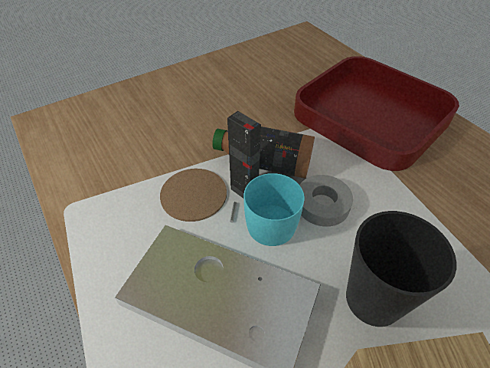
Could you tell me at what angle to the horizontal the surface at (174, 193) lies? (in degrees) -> 0°
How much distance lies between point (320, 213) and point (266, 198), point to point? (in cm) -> 7.0 cm
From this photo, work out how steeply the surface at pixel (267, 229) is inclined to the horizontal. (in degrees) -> 88°
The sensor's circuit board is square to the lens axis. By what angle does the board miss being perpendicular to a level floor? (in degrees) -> 49°
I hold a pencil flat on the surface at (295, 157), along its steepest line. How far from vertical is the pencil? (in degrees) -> 37°
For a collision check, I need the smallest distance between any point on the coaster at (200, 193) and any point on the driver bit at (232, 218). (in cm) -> 1.1 cm
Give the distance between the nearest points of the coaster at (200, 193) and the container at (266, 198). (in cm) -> 3.8 cm
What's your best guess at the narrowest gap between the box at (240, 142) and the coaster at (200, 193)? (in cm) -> 0.6 cm
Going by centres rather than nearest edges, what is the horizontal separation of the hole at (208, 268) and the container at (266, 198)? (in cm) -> 10.0 cm
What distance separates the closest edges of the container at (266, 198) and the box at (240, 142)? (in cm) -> 1.0 cm
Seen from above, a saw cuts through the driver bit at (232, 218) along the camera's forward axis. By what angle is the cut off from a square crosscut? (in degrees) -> 83°
